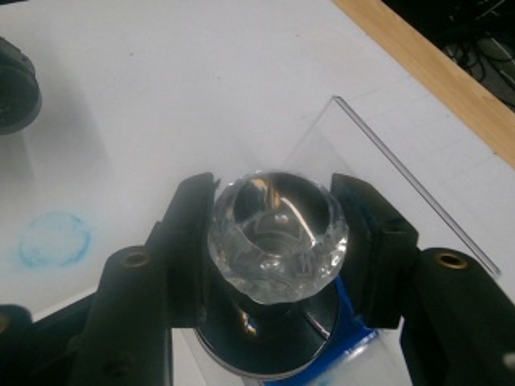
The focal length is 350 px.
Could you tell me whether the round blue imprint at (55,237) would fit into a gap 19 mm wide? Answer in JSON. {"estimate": false}
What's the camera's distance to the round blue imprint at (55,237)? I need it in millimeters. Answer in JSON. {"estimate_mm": 254}
